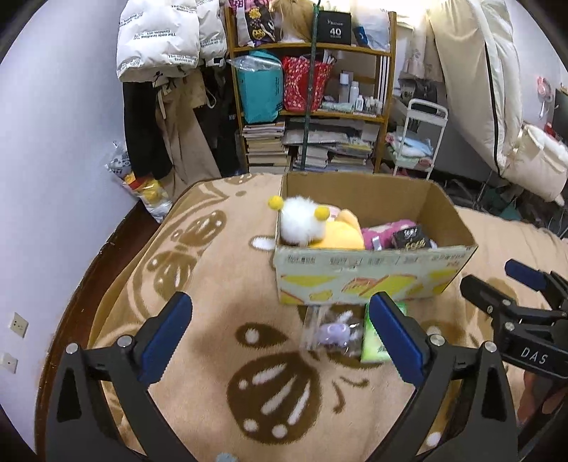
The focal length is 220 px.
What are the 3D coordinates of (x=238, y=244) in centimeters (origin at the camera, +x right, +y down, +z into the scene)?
(-6.8, 2.0, 35.1)

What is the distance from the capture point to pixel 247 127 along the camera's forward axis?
35.86 inches

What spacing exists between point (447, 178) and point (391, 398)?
4.980ft

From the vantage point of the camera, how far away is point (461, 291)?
0.121 meters

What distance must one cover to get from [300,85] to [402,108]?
1.418 ft

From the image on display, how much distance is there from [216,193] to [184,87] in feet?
2.134

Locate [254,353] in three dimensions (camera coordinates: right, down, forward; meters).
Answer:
(-0.032, 0.144, 0.231)

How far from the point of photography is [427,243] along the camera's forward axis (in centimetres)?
22.8

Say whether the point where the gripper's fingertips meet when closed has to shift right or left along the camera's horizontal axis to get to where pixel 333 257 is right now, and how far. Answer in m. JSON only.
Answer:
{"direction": "right", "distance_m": 0.048}

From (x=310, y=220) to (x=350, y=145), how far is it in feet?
2.951

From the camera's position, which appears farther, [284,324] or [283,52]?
[283,52]

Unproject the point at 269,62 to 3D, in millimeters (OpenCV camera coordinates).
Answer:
(-44, -677, 688)

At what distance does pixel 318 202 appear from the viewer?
1.060 ft

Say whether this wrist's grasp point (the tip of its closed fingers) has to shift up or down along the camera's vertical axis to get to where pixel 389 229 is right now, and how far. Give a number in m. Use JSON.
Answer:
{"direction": "up", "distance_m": 0.039}

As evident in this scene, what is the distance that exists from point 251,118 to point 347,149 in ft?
1.559

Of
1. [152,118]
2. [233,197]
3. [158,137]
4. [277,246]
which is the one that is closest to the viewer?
[277,246]

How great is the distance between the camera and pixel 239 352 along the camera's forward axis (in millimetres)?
232

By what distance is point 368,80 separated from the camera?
0.875m

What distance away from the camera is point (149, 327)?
2.86 inches

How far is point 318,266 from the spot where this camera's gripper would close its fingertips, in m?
0.085

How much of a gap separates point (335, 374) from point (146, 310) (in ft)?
0.936

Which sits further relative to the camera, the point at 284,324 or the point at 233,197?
the point at 233,197

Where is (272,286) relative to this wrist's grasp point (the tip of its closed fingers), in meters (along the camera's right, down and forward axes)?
(-0.011, 0.040, 0.162)

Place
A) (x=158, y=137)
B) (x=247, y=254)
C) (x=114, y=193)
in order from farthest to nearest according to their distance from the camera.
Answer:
1. (x=114, y=193)
2. (x=158, y=137)
3. (x=247, y=254)

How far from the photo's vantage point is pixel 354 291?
0.240 metres

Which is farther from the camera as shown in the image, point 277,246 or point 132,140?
point 132,140

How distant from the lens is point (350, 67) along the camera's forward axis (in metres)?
0.863
